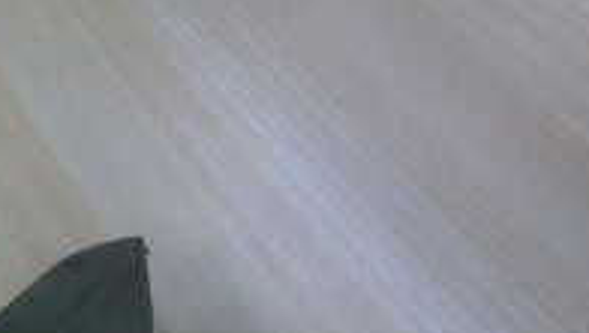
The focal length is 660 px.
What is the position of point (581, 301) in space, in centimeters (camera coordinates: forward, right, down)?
(10.1, 4.7, 2.2)

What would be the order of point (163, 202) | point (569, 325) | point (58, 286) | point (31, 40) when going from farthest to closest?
point (31, 40)
point (163, 202)
point (569, 325)
point (58, 286)

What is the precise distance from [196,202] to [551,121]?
6.8cm

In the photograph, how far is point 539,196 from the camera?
11.3cm

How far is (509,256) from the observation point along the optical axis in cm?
10.7

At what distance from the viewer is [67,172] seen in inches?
4.94

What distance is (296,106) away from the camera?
0.13 meters

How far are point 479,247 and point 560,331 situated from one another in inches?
0.75

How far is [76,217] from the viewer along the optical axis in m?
0.12

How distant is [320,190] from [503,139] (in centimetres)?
3.6

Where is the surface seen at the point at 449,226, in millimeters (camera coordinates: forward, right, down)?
(111, 27, 10)

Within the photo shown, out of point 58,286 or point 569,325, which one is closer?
point 58,286

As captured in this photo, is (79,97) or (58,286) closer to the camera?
(58,286)

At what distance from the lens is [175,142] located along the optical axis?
127 mm

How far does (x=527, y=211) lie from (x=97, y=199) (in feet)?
0.25

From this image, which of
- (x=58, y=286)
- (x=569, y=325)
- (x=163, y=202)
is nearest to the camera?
(x=58, y=286)

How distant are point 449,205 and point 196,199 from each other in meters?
0.04

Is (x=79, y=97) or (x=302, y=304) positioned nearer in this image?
(x=302, y=304)

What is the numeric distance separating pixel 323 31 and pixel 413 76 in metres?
0.02

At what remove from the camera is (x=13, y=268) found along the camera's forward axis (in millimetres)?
115

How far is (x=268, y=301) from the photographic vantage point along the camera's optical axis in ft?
0.35

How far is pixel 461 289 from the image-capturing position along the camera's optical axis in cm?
10.4

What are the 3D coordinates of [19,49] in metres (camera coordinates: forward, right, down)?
(0.145, -0.057, -0.024)
